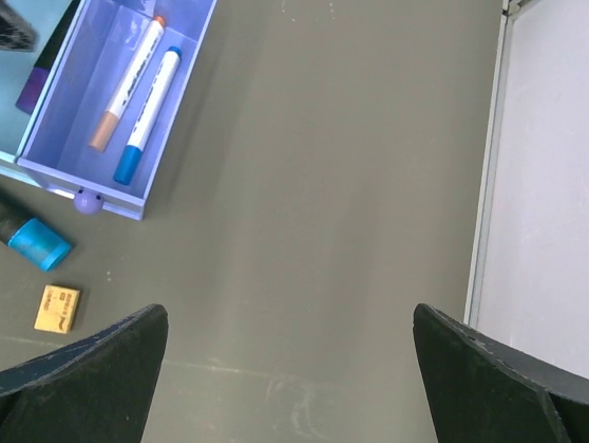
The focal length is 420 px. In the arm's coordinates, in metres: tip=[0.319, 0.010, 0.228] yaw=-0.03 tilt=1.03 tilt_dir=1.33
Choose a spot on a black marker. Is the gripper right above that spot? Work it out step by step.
Black marker: pixel (5, 218)
Spot straight below the gripper: (209, 309)
Offset right in the image ≈ -0.149 m
Offset up in the image ≈ 0.064 m
Image right, in the arm's axes = (cos(yaw), sin(yaw)) = (cos(-0.03), sin(-0.03)) = (1.000, -0.030)
Image up, in the arm's axes = (-sin(yaw), cos(yaw)) = (0.030, 1.000)
Move = offset right × image right + offset up × image up = -0.149 × (1.000, -0.030) + 0.064 × (0.030, 1.000) = (-0.147, 0.068) m
Target = tip + move = (0.319, 0.010) + (-0.147, 0.068) = (0.172, 0.078) m
Distance to move = √((-0.147)² + 0.068²) = 0.162 m
Lined up (within 0.02 m)? 0.162 ≥ 0.02, so no
